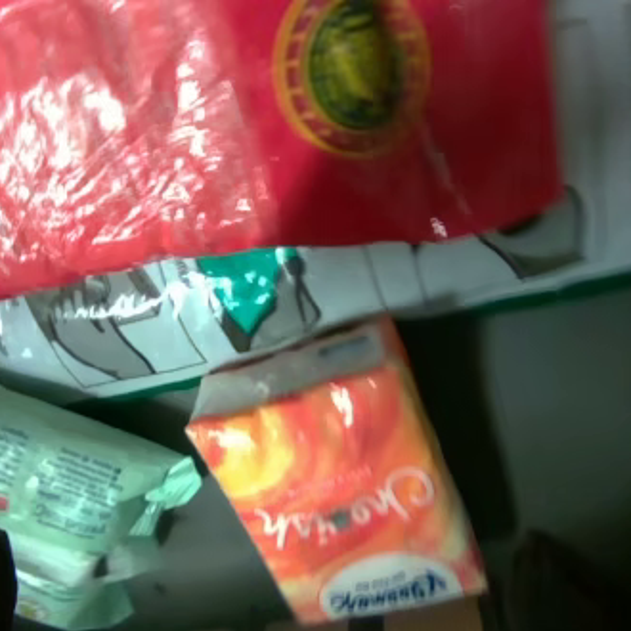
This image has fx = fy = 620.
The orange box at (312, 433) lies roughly 0.045 meters from the fingertips.
